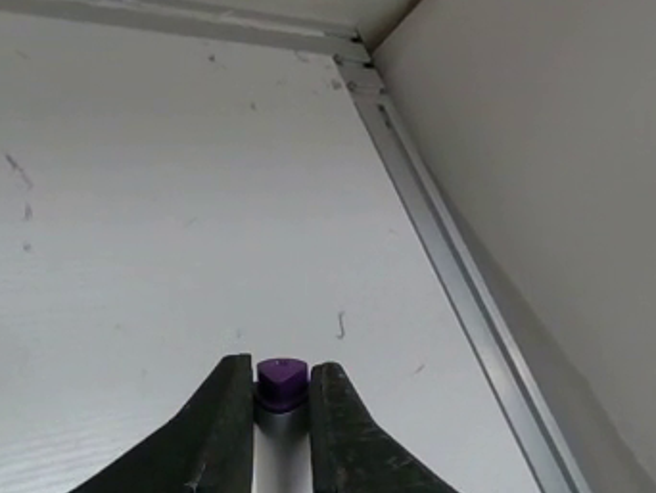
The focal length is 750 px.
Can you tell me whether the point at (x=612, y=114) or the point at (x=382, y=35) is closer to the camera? The point at (x=612, y=114)
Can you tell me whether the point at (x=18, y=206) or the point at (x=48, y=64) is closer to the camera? The point at (x=18, y=206)
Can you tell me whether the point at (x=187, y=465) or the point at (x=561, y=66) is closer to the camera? The point at (x=187, y=465)
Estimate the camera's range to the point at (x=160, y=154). 44.8 cm
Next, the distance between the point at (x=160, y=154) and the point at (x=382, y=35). 30.4 cm
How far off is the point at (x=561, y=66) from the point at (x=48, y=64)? 34.4 cm
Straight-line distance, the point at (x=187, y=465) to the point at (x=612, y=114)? 48.3 cm
